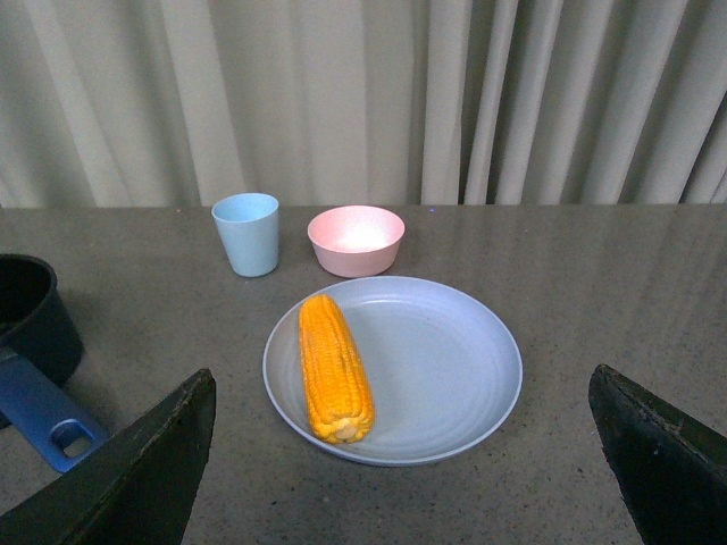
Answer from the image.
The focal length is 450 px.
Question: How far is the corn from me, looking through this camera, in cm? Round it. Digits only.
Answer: 33

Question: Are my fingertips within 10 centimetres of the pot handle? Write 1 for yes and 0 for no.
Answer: 0

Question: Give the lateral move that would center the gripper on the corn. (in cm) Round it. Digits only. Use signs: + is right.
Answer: -3

